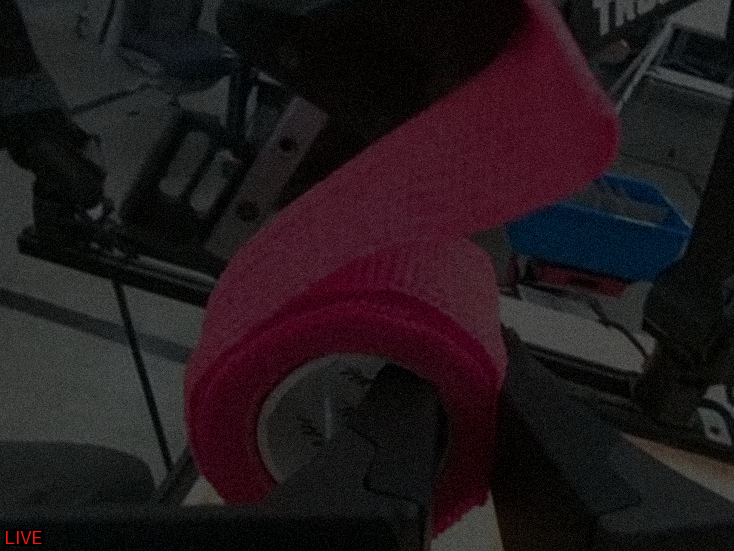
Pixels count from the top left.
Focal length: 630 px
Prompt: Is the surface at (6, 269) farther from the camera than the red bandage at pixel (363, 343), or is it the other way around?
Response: the surface at (6, 269)

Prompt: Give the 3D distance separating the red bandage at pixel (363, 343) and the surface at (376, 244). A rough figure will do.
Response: 16 mm

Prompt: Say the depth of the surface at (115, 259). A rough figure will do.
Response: 624 mm

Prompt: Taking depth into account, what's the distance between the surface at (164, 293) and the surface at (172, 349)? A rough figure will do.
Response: 1273 mm

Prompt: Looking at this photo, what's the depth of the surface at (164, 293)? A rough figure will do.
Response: 622 mm

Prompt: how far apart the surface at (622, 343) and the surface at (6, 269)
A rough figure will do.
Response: 1916 mm

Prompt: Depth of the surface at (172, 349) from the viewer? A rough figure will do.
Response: 1829 mm

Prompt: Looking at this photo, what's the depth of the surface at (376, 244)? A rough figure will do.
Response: 97 mm

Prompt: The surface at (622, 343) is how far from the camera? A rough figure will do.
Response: 681 mm

